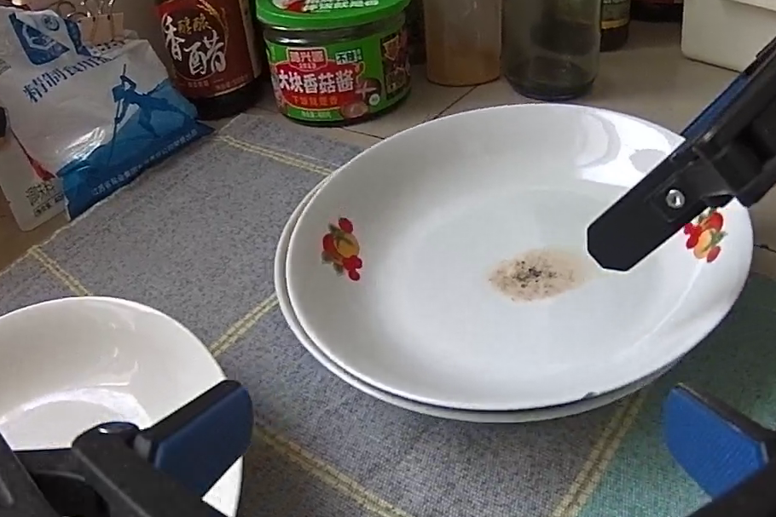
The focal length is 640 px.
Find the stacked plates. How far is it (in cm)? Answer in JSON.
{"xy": [517, 278], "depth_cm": 26.6}
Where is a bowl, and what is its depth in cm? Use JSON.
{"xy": [39, 396], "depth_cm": 21.8}
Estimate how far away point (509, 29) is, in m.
0.405
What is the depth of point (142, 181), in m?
0.360
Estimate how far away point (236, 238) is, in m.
0.313
